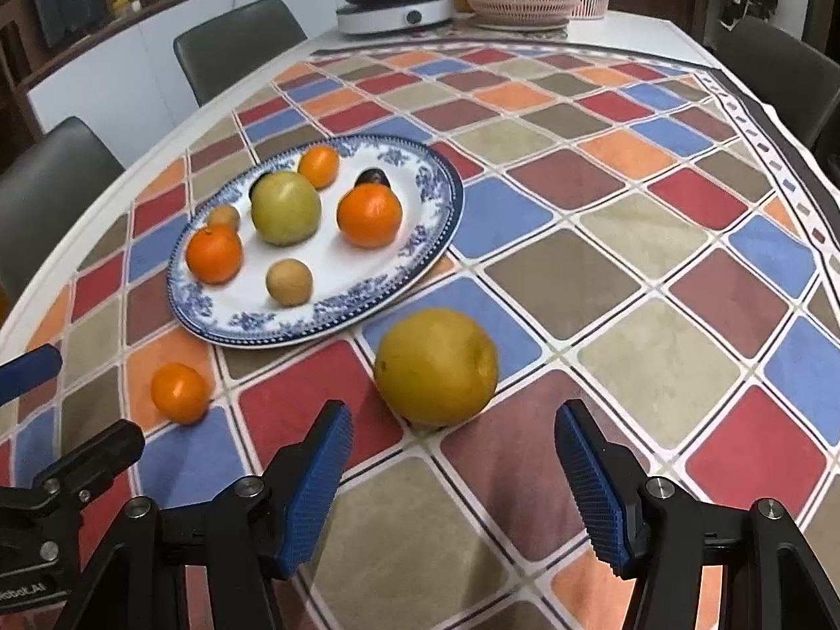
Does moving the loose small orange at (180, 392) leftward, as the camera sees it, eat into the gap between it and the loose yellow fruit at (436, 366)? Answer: no
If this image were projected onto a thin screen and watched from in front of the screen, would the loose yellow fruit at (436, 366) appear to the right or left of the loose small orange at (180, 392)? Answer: right
